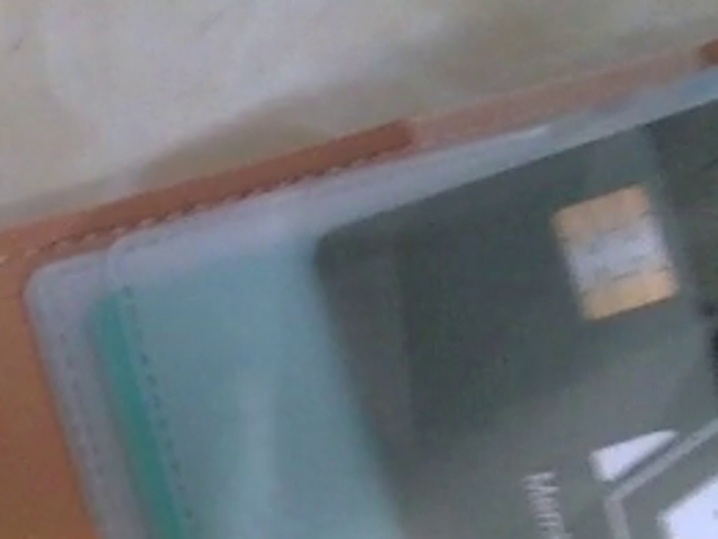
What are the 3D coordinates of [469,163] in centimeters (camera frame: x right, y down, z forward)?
(1.0, -1.0, 10.6)

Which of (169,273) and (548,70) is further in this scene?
(548,70)

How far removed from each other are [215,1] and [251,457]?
0.049 metres

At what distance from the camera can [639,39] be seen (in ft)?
0.468

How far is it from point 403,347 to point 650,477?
26 mm

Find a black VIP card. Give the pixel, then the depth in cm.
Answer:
(708, 510), 10.5 cm

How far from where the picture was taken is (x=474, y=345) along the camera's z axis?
10.4cm

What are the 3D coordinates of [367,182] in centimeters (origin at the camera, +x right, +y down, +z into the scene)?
(0.1, -0.8, 10.5)

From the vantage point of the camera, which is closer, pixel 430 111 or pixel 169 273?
pixel 169 273

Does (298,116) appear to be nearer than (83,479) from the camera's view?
No

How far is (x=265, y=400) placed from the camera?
10.2 centimetres

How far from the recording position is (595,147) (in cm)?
10.6

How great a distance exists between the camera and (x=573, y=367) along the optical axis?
0.105m

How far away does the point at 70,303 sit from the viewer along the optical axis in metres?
0.096

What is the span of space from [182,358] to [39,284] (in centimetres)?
1.5

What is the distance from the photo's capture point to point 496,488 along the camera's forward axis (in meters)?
0.104

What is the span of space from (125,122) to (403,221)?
30mm

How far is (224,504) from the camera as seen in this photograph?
9.9 centimetres
